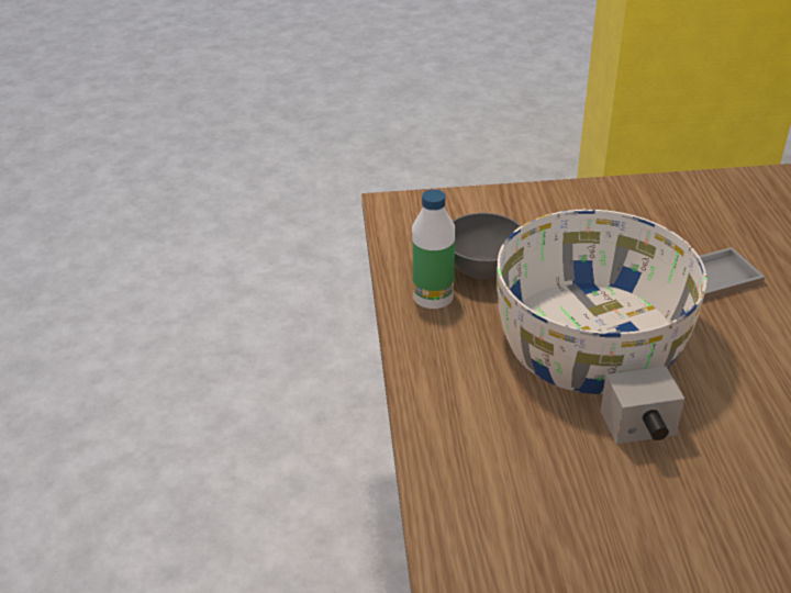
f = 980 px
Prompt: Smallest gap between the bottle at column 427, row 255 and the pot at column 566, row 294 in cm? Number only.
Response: 6.8

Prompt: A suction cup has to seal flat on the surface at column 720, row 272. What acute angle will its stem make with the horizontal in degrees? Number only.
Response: 90

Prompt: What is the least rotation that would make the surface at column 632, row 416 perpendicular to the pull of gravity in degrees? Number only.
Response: 90

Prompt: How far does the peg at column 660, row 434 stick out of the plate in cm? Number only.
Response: 2.9

